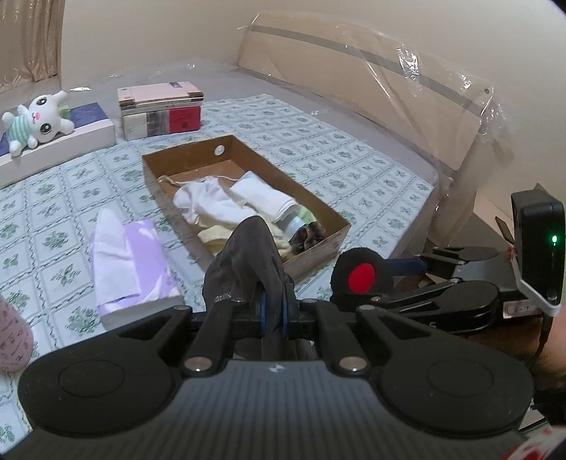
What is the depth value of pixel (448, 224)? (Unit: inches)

around 45.5 inches

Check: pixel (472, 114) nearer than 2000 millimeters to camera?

yes

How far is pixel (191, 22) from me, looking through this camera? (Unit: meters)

around 1.193 meters

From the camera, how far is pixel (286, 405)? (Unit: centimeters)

around 4.6 centimeters

